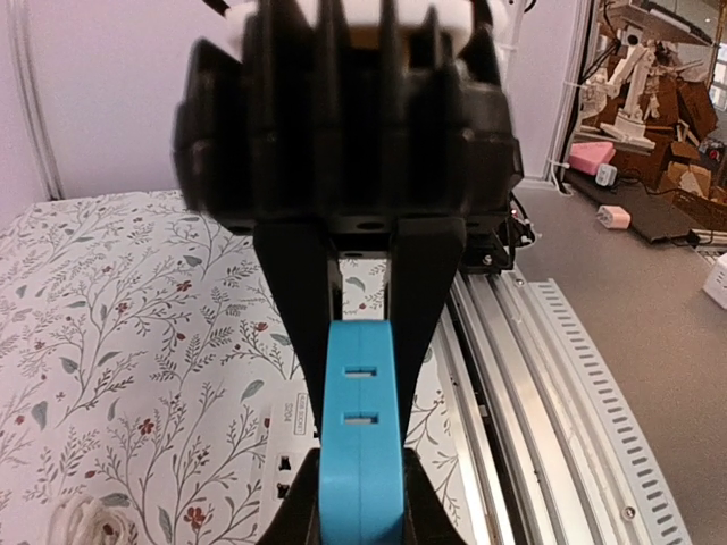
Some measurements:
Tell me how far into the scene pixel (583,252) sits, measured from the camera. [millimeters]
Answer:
483 millimeters.
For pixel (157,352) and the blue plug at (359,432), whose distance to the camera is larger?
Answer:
Pixel (157,352).
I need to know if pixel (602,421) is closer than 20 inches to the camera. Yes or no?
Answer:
Yes.
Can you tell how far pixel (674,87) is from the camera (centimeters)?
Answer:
278.0 centimeters.
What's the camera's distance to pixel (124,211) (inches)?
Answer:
21.4 inches.
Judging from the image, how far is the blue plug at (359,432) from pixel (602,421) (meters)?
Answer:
0.299 meters.
